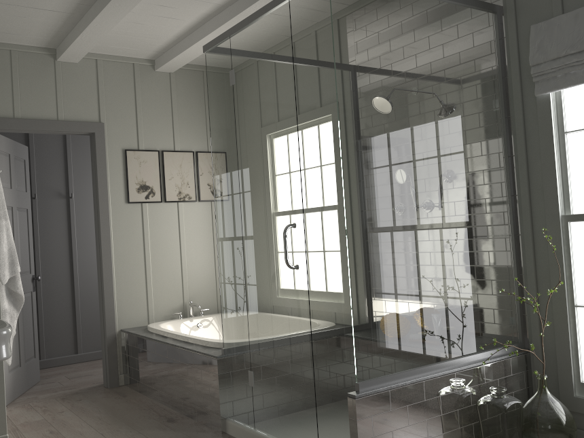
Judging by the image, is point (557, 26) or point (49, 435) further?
point (49, 435)

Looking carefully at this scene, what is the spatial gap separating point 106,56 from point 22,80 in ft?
2.40

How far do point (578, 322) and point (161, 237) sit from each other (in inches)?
132

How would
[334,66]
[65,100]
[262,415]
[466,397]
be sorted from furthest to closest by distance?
1. [65,100]
2. [262,415]
3. [466,397]
4. [334,66]

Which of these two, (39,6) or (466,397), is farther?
(39,6)

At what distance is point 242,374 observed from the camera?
136 inches

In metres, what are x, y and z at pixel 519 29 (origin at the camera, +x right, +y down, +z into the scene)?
(1.22, -1.02, 3.28)

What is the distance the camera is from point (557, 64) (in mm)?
3053

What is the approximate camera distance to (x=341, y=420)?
2.74 m

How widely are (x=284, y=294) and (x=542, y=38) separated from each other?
6.09 feet

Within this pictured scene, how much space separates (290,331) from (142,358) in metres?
1.97

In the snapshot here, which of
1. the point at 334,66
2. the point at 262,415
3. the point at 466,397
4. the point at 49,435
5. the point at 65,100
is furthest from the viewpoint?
the point at 65,100

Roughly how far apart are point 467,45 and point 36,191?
4.39 metres

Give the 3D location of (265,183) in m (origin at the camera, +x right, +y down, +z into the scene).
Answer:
(-0.14, -0.19, 3.18)

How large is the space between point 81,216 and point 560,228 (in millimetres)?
4626

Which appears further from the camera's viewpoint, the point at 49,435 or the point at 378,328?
the point at 49,435

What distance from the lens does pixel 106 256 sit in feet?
16.1

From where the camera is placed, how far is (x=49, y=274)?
19.3 ft

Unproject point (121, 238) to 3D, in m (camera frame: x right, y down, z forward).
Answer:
(-1.44, 0.17, 5.00)

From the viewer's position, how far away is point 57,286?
592cm

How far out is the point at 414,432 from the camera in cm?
277

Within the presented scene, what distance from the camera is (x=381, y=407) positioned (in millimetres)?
2666

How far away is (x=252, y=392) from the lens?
3371 millimetres
